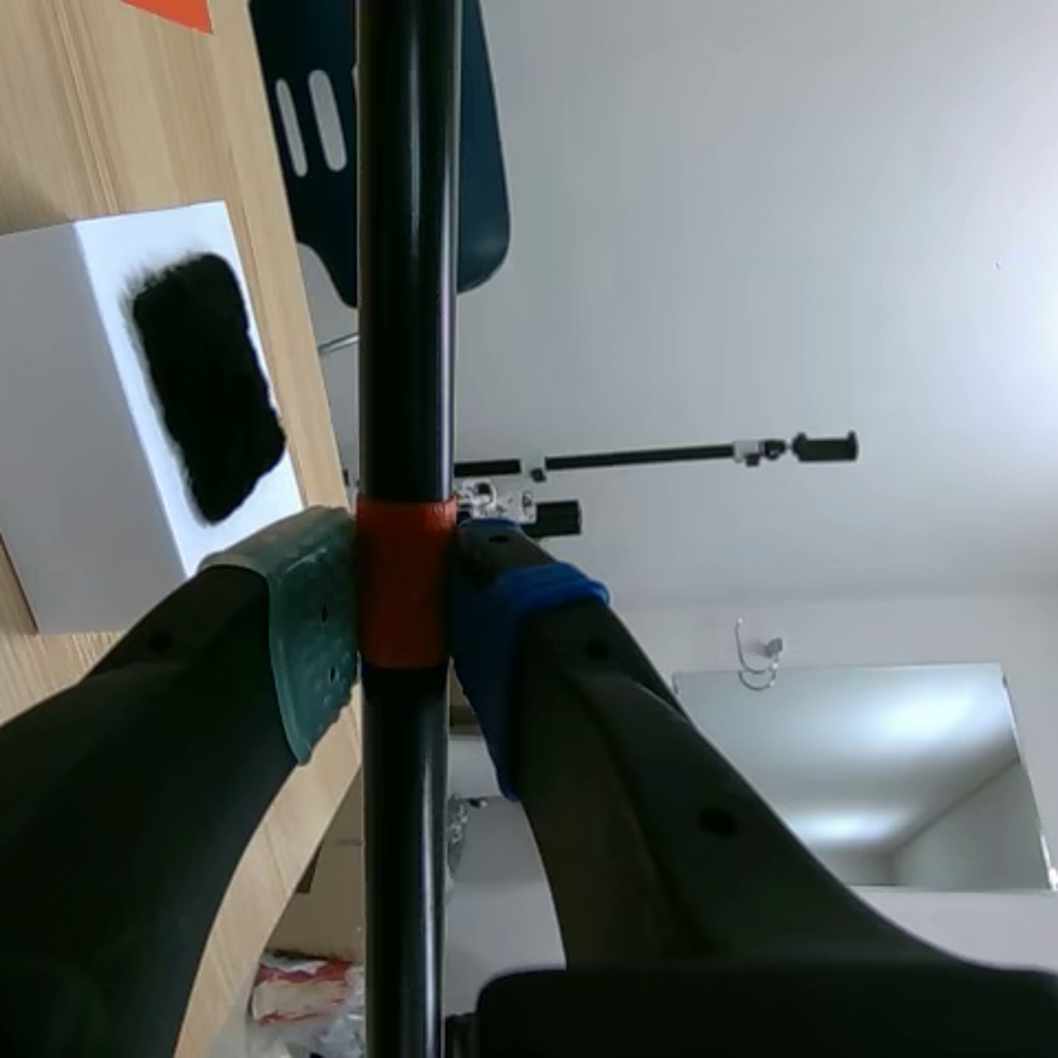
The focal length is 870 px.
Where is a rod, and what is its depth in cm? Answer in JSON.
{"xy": [404, 263], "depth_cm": 9.7}
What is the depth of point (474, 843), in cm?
236.9
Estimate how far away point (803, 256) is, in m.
1.653
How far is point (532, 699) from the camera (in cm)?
9.2
